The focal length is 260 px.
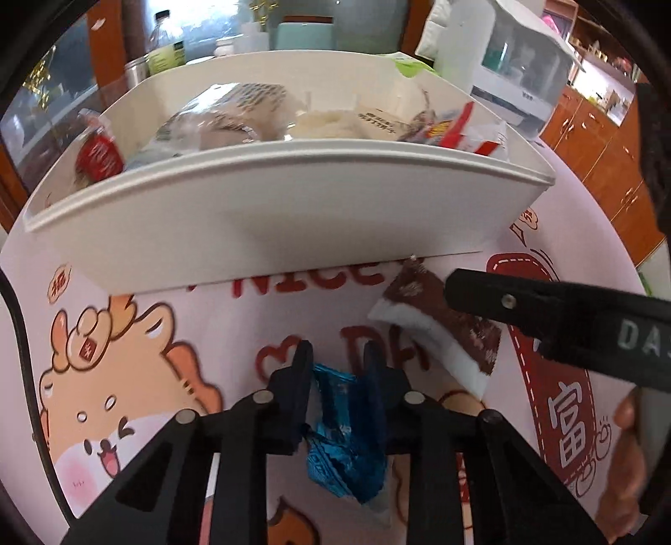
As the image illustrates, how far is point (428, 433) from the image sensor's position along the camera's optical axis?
2.39 inches

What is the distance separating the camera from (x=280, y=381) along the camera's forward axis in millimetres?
90

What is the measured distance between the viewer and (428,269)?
162mm

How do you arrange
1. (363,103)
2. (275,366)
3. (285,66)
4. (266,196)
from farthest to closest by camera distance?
(363,103)
(285,66)
(275,366)
(266,196)

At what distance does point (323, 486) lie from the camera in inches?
3.38

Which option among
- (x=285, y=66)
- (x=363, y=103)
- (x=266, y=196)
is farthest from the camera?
(x=363, y=103)

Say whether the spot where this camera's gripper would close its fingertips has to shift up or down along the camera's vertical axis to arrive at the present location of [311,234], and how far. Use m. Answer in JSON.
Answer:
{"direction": "up", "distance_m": 0.058}

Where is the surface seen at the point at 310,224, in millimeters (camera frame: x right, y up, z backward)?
(-10, 27, -112)

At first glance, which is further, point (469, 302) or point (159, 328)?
point (159, 328)

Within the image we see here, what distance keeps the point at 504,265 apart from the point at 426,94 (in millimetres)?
202

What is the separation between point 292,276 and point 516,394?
16.3cm

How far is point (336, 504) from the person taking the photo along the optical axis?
9.0 centimetres

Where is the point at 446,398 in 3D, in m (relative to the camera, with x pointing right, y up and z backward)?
(0.062, -0.063, -0.122)

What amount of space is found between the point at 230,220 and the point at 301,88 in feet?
0.79

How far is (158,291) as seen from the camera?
13.5 cm

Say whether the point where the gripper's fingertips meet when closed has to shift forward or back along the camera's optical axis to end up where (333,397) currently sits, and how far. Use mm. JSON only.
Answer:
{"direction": "back", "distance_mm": 21}

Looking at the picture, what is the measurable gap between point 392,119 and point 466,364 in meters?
0.26

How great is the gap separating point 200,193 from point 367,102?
0.28 m

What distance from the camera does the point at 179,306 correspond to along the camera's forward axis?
132 millimetres

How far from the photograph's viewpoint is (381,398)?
81mm

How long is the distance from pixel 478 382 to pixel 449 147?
0.438ft

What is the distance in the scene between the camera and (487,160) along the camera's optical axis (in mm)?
90

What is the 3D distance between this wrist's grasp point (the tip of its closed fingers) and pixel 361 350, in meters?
0.01

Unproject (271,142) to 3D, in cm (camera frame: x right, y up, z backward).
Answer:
(-2.0, 4.6, -7.3)

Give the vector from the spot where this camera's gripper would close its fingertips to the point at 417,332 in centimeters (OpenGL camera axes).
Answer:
(4.6, 0.8, -0.6)

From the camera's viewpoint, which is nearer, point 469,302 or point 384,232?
point 469,302

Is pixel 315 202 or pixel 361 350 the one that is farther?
pixel 361 350
